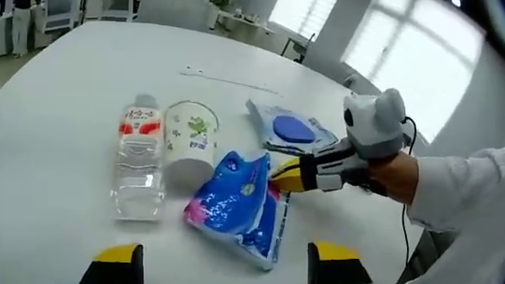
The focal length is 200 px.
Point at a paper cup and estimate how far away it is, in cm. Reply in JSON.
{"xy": [189, 121], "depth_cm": 21.0}
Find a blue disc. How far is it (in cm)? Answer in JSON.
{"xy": [293, 131], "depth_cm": 38.0}
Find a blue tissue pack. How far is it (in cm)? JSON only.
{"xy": [235, 208], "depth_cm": 20.6}
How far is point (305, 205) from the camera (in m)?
0.270
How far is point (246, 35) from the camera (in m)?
3.099
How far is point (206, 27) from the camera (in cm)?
102.0
